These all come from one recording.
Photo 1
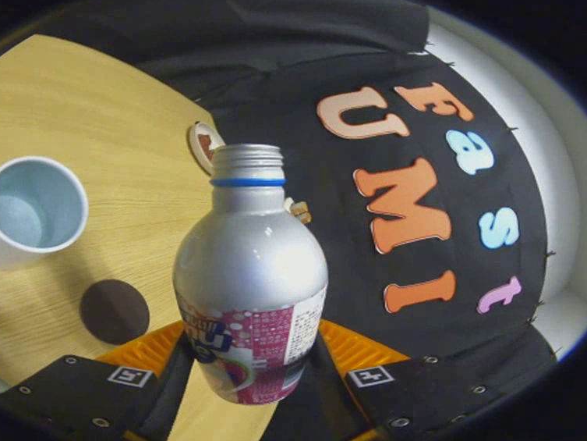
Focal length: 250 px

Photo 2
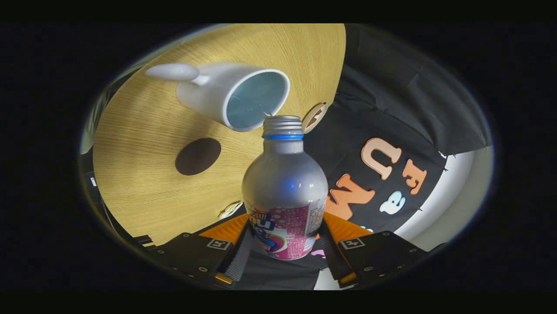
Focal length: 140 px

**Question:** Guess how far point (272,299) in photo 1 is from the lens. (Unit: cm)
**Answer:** Looks like 8.6 centimetres.

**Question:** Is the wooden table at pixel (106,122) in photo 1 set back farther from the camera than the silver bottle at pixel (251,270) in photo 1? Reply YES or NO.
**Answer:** YES

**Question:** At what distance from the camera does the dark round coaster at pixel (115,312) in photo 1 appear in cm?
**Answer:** 19.8 centimetres or so.

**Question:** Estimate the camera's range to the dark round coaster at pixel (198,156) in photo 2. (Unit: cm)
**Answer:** That's 22.1 centimetres.

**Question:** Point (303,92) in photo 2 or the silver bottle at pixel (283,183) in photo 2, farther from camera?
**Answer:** The farther one is point (303,92) in photo 2.

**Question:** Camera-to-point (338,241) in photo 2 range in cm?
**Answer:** Its depth is about 7.7 centimetres.

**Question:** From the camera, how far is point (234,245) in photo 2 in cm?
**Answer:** It's roughly 7.6 centimetres from the lens.

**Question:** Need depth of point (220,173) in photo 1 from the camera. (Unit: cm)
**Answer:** I'd say 9.4 centimetres.

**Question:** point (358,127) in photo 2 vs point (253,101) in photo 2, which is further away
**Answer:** I think point (358,127) in photo 2.

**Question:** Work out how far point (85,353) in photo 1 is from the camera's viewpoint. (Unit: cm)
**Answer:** Estimated at 13.3 centimetres.

